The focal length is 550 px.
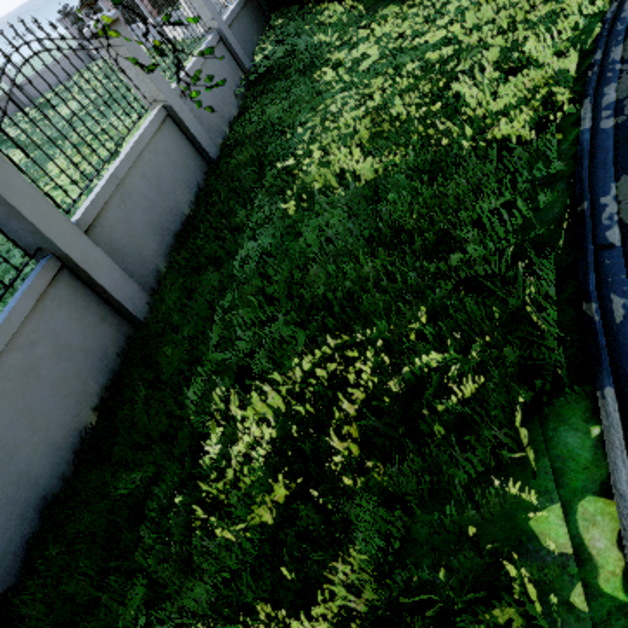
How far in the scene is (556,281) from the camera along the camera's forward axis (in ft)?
12.9

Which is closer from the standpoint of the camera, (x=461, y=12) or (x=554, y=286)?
(x=554, y=286)

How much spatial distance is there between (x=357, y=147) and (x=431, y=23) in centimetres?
354

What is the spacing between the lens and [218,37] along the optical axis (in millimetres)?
11335

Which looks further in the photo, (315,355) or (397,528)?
(315,355)

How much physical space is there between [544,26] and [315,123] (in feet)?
11.3

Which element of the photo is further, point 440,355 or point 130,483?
point 130,483

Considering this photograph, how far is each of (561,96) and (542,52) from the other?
4.42 ft

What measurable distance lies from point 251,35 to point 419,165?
29.5 feet

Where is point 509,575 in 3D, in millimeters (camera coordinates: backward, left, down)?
(-2837, -1020, 1330)

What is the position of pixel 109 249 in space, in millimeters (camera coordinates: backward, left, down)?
(-6869, 2280, -783)

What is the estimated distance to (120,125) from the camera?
14.4 m

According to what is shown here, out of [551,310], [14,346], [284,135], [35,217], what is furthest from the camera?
[284,135]

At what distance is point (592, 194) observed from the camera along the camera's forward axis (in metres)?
4.27

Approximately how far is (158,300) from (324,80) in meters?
5.04

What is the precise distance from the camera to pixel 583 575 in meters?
2.66

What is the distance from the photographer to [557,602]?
2.63 meters

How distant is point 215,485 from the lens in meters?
4.18

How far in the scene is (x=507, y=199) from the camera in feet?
15.9

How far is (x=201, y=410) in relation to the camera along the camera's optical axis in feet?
15.8

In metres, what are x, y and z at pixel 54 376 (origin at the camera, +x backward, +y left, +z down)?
(-5.75, 2.34, 0.54)

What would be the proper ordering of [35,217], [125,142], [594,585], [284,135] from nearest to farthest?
[594,585]
[35,217]
[284,135]
[125,142]

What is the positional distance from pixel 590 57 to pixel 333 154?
3.33 m
